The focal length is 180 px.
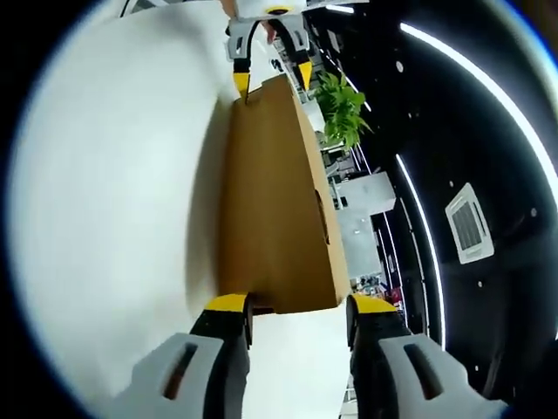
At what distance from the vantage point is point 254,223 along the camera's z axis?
144mm

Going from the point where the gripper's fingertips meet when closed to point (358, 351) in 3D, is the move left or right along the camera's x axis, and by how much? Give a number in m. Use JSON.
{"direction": "right", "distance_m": 0.017}

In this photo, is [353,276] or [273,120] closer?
[273,120]

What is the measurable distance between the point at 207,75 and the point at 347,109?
63.0 centimetres

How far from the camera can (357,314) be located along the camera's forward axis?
0.082m

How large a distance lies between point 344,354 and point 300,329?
0.514 metres

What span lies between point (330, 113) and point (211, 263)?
737mm

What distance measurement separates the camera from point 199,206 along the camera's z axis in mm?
145

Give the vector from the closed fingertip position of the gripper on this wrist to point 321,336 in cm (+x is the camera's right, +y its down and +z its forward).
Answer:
(5.4, 23.3, 22.7)

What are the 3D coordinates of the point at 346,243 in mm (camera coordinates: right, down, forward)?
(335, 196, 1113)

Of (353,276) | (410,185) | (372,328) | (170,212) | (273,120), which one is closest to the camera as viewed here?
(372,328)

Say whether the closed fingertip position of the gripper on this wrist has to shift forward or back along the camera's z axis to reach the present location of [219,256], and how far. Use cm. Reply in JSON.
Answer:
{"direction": "forward", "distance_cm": 2.1}

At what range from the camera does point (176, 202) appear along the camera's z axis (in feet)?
0.399

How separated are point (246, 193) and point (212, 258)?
0.214ft

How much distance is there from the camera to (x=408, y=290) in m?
4.681

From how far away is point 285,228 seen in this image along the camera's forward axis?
13.2 cm

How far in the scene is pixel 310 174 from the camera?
0.462 ft

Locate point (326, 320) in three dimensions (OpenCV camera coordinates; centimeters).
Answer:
(8.9, 28.9, 42.6)

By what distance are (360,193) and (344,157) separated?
119.2 centimetres

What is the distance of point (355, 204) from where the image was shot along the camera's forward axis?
17.705 feet

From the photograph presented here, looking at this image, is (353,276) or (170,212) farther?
(353,276)

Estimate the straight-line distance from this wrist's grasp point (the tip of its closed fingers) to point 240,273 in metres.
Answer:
0.054

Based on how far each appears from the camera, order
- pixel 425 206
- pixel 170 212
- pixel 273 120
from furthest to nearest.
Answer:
1. pixel 425 206
2. pixel 273 120
3. pixel 170 212

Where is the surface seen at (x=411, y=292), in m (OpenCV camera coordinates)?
(3.790, 2.579, 4.614)

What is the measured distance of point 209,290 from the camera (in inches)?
5.06

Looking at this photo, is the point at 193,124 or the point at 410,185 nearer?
the point at 193,124

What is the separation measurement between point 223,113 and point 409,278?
249.26 inches
